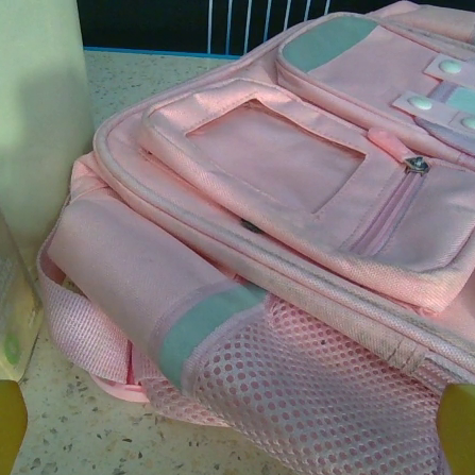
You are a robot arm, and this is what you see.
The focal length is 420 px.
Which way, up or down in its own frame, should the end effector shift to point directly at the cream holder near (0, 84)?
up
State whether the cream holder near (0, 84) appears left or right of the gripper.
left
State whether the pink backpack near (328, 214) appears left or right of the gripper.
right
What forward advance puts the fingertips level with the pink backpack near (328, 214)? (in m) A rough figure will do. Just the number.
0.10
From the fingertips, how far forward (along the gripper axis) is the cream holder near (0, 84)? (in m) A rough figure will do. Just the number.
0.09
